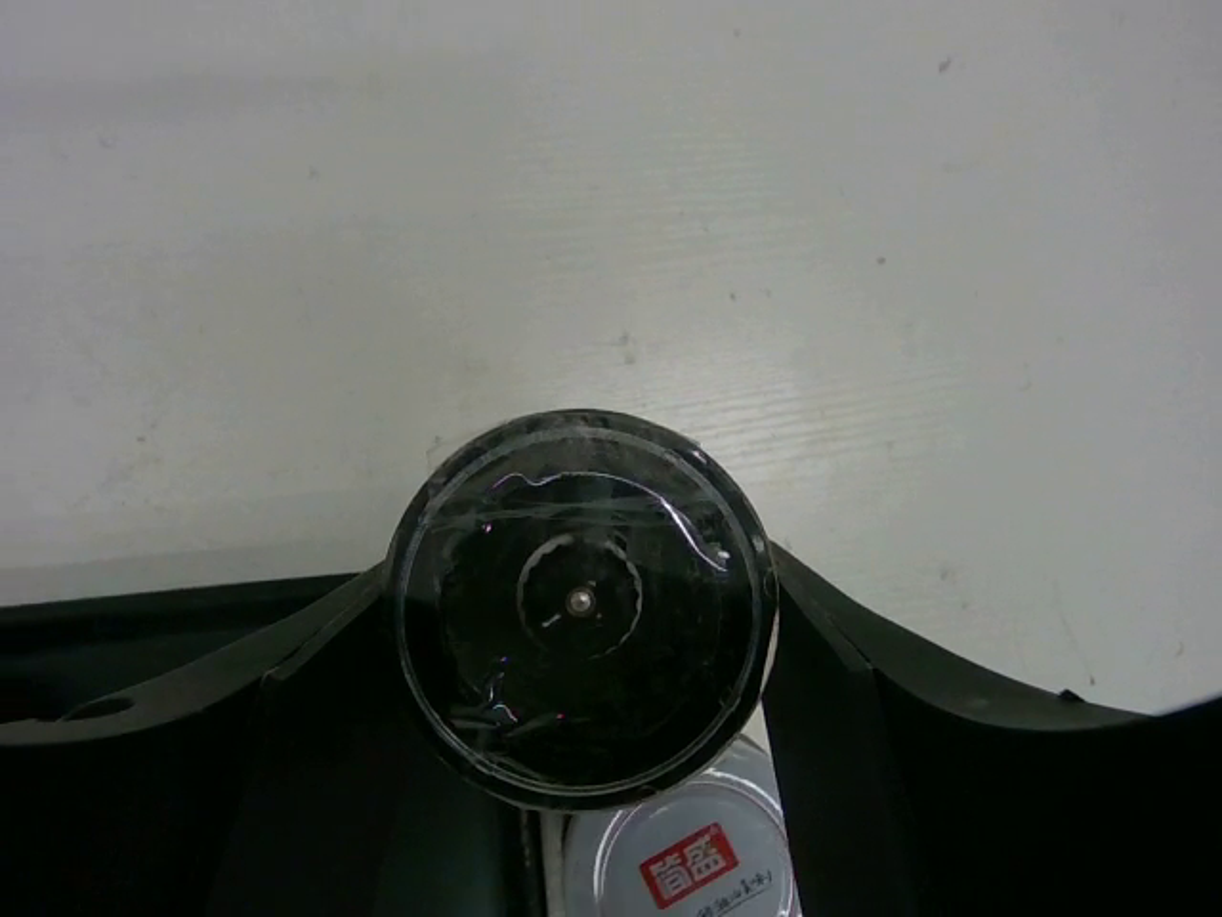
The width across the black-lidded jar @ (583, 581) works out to 6 centimetres.
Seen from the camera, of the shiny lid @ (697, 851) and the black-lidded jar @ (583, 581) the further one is the shiny lid.
